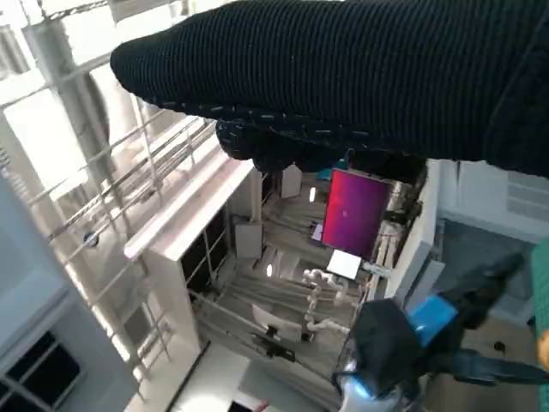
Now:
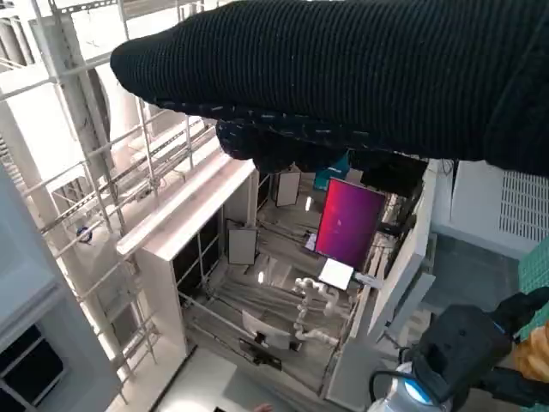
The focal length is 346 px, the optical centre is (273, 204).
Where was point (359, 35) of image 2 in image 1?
on the gripper
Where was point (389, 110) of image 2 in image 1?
on the gripper
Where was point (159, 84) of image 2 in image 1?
on the gripper
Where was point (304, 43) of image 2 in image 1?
moved
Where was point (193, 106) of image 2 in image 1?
on the gripper
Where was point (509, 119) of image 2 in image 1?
on the gripper
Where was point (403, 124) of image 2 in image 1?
on the gripper
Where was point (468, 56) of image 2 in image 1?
on the gripper
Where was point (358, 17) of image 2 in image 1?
on the gripper
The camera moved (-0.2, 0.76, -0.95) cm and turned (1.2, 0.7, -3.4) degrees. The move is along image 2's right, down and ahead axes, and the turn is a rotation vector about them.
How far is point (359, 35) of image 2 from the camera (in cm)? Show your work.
Match in image 1: it moves with the camera, so can't triangulate
Depth ≈ 6.0 cm
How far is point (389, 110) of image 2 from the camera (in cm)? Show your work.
Match in image 1: it moves with the camera, so can't triangulate
Depth ≈ 6.1 cm
